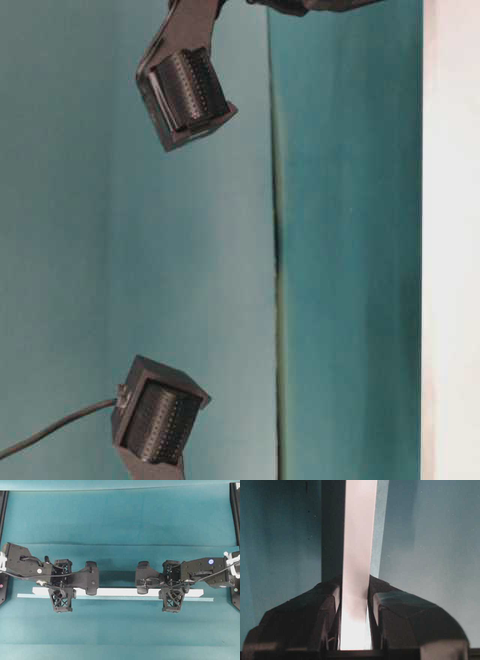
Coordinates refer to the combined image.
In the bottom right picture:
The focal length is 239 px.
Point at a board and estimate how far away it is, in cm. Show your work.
Pixel: (359, 536)
Endpoints: (343, 564), (370, 565)
Size in the image = sqrt((370 - 343)^2 + (565 - 564)^2) = 27 px
Actual size: about 1.5 cm
Depth = focal length * actual size / size in the image = 239 * 1.5 / 27 = 13.3 cm
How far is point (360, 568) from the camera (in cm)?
13.1
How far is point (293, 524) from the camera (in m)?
0.17
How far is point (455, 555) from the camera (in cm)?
17.5
